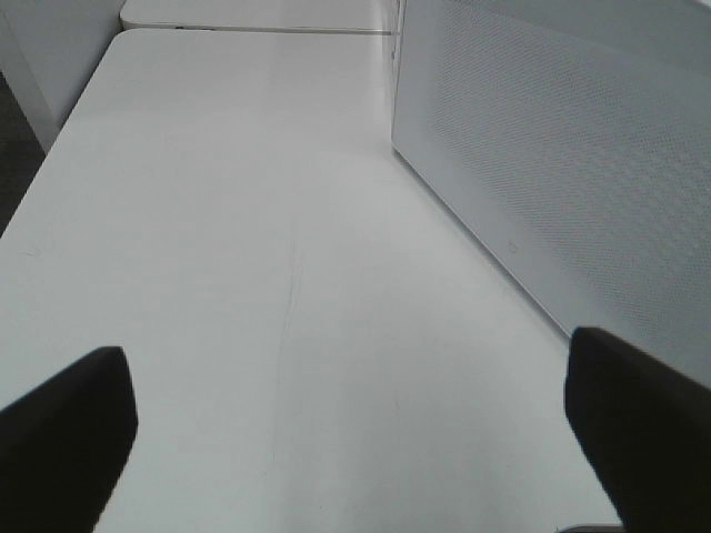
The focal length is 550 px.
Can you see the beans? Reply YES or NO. NO.
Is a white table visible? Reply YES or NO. YES.
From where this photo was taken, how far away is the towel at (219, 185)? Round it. No towel in this image.
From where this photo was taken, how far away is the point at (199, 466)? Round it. 35 centimeters.
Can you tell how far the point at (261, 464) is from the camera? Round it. 36 centimeters.
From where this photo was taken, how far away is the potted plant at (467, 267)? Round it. No potted plant in this image.
